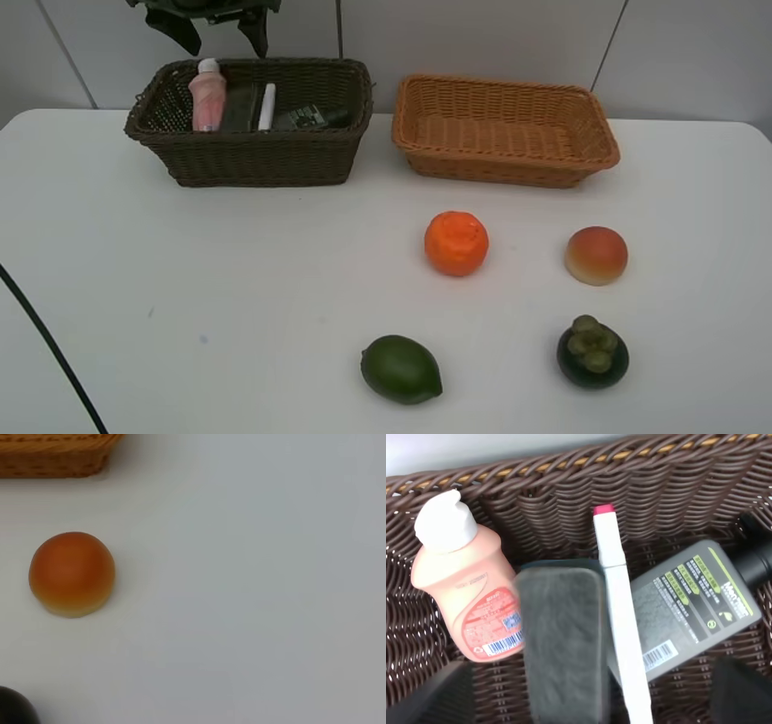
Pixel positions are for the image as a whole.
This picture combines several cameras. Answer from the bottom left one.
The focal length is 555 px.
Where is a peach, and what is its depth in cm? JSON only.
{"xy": [70, 574], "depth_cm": 41.2}
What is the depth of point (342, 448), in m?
0.583
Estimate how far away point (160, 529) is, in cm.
50.5
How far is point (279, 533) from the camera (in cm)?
50.2
